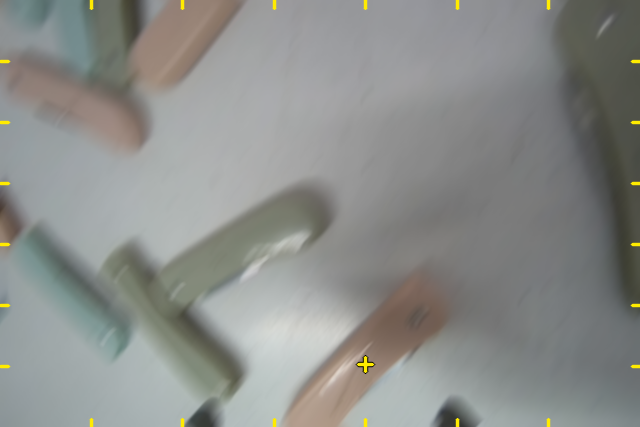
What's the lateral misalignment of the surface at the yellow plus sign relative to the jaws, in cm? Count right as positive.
+2.1
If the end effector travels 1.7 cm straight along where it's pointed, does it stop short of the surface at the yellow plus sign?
Yes.
